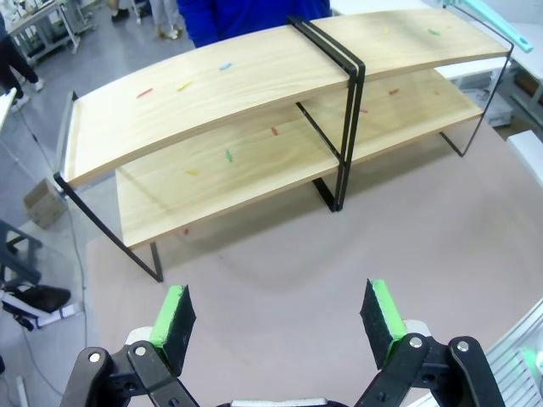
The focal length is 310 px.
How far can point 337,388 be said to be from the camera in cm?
48.0

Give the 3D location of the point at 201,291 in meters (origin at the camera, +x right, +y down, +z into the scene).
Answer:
(-0.141, 0.168, 0.598)

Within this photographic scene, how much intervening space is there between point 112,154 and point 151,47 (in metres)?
3.235

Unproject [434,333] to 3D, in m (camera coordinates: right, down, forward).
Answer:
(0.318, 0.244, 0.507)

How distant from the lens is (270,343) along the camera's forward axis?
0.535 m

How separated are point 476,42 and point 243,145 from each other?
0.509 metres

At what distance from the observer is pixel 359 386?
478 mm

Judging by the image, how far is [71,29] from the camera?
3.217 metres

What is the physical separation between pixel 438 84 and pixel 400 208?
326 mm

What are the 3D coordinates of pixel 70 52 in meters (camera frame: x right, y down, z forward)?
(-2.798, -2.176, 3.258)

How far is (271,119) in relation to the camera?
2.005 ft

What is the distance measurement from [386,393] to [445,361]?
0.028 meters

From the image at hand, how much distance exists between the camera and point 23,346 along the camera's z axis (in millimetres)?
1295

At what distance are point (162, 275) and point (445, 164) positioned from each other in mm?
734

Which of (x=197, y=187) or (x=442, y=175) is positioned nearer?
(x=197, y=187)

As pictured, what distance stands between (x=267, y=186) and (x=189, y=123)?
20.3cm

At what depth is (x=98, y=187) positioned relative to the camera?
1.833 metres

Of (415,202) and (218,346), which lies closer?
(218,346)

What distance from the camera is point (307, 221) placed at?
0.660 m

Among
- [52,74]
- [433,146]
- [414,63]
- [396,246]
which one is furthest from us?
[52,74]

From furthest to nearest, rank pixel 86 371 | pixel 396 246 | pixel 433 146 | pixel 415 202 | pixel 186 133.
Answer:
pixel 433 146, pixel 415 202, pixel 396 246, pixel 186 133, pixel 86 371

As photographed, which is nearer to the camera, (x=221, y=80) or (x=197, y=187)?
(x=221, y=80)

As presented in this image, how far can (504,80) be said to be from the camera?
214.0 cm
